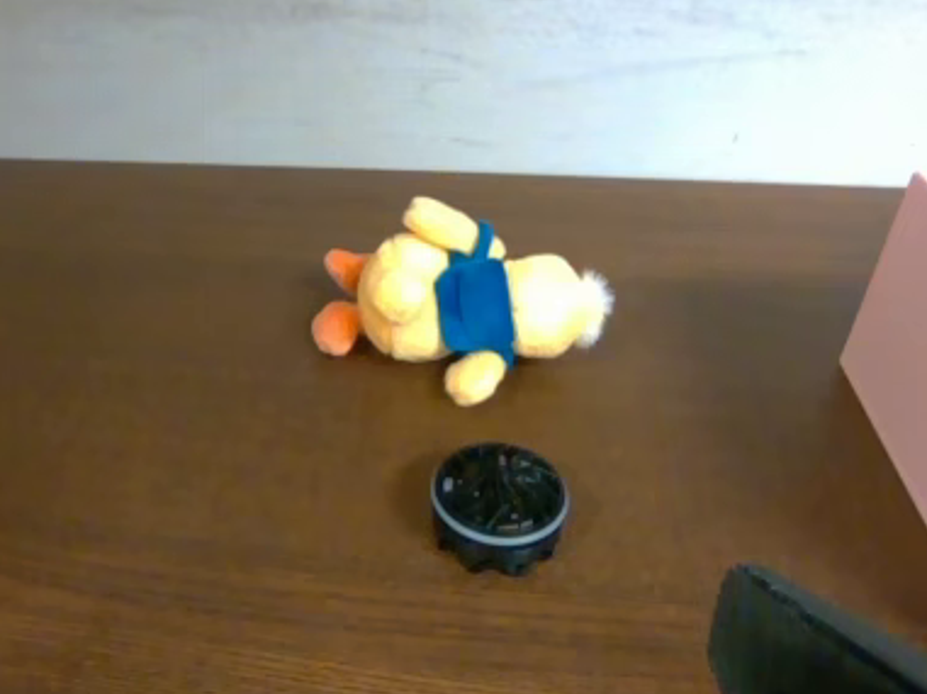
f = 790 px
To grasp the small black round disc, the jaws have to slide right.
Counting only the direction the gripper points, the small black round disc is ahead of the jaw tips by 17.8 centimeters.
